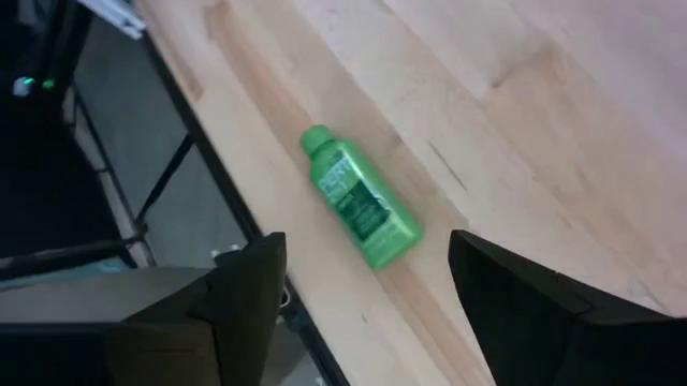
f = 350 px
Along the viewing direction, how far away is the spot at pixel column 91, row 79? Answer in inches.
Approx. 91.0 inches.

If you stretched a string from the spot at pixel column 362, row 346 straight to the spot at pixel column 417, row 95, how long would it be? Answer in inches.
Approx. 6.7 inches.

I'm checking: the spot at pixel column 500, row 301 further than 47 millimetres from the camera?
Yep.

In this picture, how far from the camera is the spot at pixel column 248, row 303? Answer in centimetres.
Approx. 7.3 centimetres.

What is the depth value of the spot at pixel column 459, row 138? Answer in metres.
Approx. 0.196 metres.

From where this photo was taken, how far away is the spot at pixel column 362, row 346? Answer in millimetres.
Approx. 240 millimetres.

